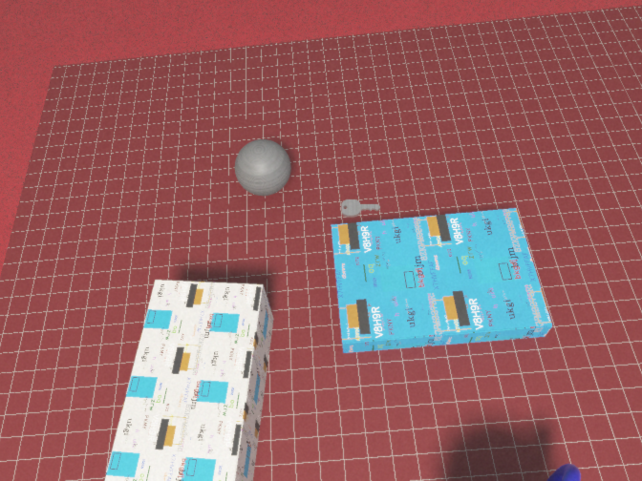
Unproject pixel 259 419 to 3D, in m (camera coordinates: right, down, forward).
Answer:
(-0.050, 0.146, 0.464)

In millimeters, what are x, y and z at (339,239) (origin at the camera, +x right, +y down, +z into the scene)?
(17, -1, 532)

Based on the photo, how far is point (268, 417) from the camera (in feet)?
1.548

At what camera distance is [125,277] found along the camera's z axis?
550 mm

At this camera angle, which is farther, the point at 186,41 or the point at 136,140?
the point at 186,41

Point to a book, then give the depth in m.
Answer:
(437, 282), 0.503 m

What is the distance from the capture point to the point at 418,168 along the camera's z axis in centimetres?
59.9

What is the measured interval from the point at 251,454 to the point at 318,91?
413 mm

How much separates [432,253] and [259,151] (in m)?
0.190

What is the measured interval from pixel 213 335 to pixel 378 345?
0.141 m

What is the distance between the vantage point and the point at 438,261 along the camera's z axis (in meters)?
0.513

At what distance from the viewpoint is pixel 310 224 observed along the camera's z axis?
56.9 centimetres

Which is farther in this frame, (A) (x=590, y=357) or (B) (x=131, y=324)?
(B) (x=131, y=324)

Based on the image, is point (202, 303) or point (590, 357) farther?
point (590, 357)

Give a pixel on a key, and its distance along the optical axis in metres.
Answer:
(355, 207), 0.573 metres

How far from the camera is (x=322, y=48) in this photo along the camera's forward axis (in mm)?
705

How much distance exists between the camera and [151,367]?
0.426 m

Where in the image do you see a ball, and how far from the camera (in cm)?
(263,167), 54.7 cm

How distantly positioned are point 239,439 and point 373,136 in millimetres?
359

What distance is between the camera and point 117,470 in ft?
1.277
